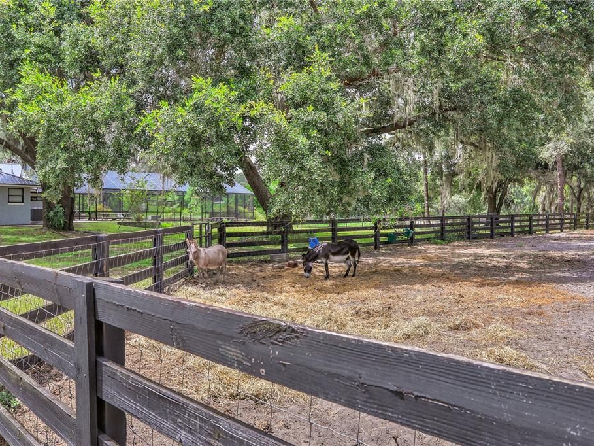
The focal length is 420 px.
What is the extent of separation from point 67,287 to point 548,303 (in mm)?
7598

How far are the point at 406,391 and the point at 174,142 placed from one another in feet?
30.1

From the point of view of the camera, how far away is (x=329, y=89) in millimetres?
9546

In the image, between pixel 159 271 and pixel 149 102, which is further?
pixel 149 102

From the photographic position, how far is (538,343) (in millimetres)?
5178

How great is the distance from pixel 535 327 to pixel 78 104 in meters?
10.7

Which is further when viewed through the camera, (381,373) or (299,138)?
(299,138)

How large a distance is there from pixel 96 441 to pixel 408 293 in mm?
6887

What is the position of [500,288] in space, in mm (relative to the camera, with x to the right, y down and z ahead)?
(4054, 1312, 8561)

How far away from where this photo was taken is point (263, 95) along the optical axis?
1081cm

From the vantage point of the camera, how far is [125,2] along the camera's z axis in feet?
36.2

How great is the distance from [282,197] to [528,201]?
50961 millimetres

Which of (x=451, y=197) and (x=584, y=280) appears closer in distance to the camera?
(x=584, y=280)

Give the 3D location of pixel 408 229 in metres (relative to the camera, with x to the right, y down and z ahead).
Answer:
(4.51, 0.28, 17.23)

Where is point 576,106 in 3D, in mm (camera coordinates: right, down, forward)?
(7189, -3001, 11081)

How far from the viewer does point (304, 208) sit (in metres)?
9.73

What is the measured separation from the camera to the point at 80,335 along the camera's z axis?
1934 mm

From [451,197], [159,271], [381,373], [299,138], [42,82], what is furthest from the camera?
[451,197]

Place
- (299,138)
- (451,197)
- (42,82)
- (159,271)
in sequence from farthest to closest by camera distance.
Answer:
1. (451,197)
2. (42,82)
3. (299,138)
4. (159,271)

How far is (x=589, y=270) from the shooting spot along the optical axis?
35.8ft

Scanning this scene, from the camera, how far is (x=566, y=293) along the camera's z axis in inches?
317

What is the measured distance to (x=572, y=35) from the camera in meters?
9.93

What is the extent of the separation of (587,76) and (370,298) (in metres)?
9.06
